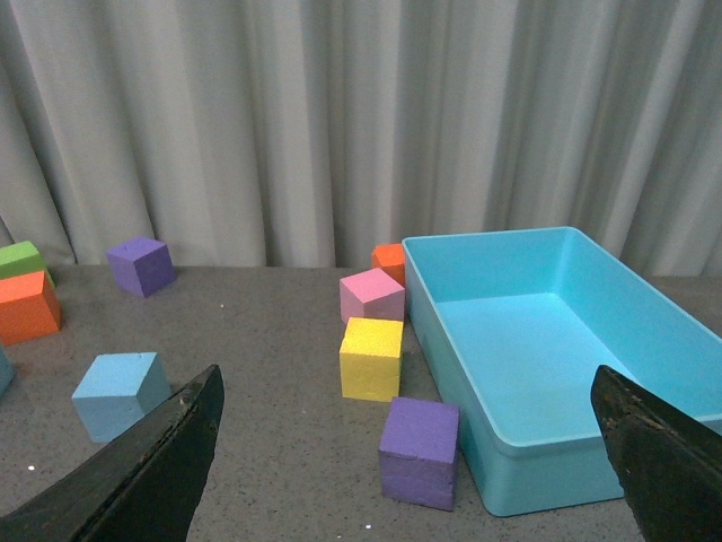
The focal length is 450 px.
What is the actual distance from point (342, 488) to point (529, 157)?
0.532 m

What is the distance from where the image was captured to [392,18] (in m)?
0.549

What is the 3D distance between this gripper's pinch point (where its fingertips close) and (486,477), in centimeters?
29.1

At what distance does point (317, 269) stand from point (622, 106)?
0.498 meters

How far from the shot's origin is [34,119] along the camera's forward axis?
0.626 m

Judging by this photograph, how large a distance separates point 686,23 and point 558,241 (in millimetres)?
293

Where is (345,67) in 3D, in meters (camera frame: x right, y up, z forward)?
(-0.022, 0.287, 0.613)

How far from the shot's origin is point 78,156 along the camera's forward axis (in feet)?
2.008

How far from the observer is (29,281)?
563 mm

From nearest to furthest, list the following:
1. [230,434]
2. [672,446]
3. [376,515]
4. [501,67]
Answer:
[672,446] < [376,515] < [230,434] < [501,67]

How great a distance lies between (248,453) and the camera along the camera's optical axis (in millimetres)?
413

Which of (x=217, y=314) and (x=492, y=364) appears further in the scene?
(x=217, y=314)

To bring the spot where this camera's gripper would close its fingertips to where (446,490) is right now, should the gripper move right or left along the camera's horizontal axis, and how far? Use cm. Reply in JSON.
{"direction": "right", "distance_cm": 5.8}

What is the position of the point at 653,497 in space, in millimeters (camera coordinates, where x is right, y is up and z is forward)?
(53, -40, 81)

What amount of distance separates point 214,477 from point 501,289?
1.418ft

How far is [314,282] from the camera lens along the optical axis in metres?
0.676

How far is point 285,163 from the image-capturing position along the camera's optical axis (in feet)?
2.098

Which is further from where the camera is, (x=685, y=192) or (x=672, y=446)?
(x=685, y=192)

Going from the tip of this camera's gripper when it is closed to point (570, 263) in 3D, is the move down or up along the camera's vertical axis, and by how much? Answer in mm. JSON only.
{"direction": "up", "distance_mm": 40}

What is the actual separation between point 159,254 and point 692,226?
0.779 metres

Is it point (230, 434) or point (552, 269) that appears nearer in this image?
point (230, 434)

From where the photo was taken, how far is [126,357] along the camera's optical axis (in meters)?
0.433

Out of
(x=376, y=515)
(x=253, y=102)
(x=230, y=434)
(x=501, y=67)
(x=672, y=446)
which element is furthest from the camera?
(x=253, y=102)

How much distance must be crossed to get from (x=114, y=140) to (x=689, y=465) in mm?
704

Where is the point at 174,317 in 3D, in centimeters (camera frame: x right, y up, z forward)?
(-25.1, -5.5, 60.0)

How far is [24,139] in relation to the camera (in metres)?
0.630

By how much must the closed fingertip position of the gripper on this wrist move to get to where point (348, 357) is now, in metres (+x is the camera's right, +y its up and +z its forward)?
(-0.021, -0.057, 0.341)
